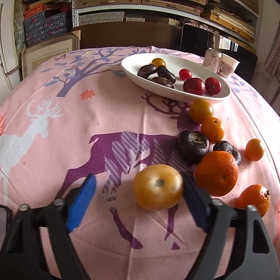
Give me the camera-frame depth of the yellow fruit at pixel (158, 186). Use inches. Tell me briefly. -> 4 inches from the camera.
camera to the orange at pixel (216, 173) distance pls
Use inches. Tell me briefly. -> Estimated at 4 inches.
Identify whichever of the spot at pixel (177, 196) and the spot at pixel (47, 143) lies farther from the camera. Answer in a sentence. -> It would be the spot at pixel (47, 143).
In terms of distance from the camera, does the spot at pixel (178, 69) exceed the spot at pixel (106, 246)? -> yes
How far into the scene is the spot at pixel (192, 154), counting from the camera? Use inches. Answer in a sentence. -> Its depth is about 5 inches.
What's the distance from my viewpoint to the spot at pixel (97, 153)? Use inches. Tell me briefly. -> Maybe 6 inches.
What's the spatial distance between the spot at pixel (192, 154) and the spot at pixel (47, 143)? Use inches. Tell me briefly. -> Best guess: 7 inches.
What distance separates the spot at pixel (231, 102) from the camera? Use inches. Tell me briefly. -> Maybe 10 inches.
